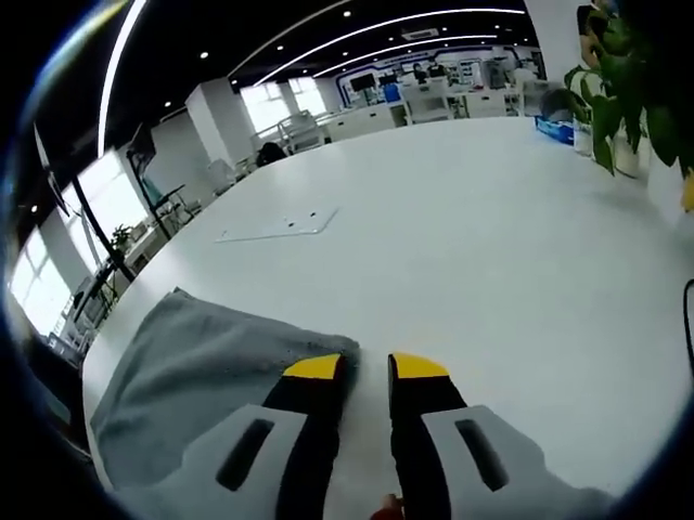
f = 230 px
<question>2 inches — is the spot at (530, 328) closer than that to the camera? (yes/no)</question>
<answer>No</answer>
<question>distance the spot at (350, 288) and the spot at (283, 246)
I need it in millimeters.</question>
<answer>134 millimeters</answer>
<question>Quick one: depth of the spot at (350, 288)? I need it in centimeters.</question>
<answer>18.7 centimeters</answer>
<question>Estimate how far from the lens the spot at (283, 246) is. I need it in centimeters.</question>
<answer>28.1 centimeters</answer>
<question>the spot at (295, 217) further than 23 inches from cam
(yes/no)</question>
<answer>No</answer>
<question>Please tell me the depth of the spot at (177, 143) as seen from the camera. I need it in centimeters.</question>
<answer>319.0 centimeters</answer>
